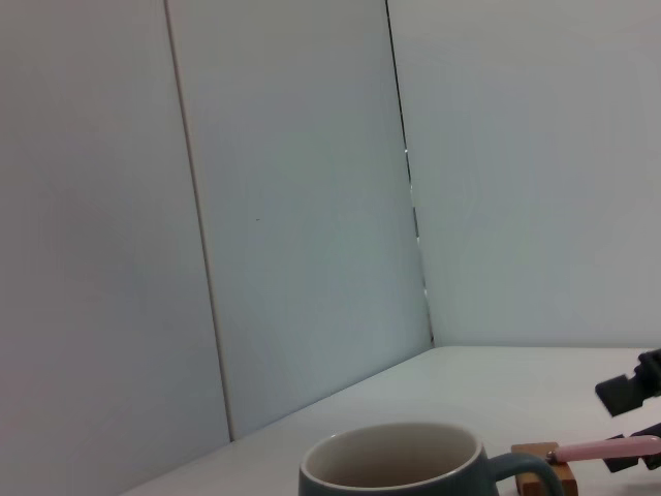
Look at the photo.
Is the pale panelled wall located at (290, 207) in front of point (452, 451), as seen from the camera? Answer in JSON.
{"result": false}
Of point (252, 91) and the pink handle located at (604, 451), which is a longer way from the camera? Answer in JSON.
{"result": "point (252, 91)"}
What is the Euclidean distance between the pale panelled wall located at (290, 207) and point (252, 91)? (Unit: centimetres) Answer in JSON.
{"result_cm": 12.9}
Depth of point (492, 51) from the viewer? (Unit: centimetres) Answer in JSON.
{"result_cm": 78.2}
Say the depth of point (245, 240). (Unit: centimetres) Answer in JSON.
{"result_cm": 64.1}
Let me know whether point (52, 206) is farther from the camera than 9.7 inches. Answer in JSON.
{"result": true}
